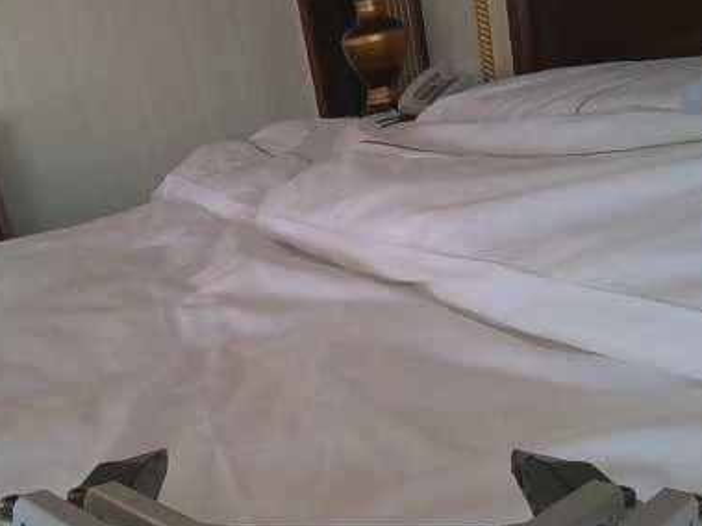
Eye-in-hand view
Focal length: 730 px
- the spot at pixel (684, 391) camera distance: 41 cm
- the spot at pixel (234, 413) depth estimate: 51 cm
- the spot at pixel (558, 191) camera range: 56 cm
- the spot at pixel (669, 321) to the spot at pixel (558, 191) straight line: 16 cm
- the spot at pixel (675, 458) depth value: 35 cm
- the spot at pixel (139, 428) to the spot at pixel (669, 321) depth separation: 9 cm
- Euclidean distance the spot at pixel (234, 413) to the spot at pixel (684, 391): 29 cm
